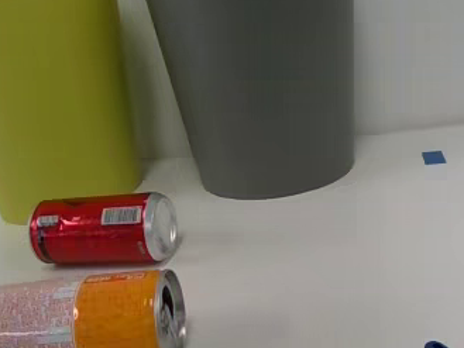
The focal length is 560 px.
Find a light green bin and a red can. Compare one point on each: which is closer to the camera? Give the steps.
Light green bin: at (33, 90), depth ~ 49.2 cm
Red can: at (102, 231), depth ~ 40.6 cm
Comparison: 40.6 < 49.2
Closer to the camera: red can
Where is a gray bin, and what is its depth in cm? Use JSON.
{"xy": [258, 57], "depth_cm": 45.1}
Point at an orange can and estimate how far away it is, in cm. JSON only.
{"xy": [59, 324], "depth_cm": 28.2}
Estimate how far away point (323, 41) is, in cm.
46.2
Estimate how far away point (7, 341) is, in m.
0.286
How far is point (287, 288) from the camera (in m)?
0.357
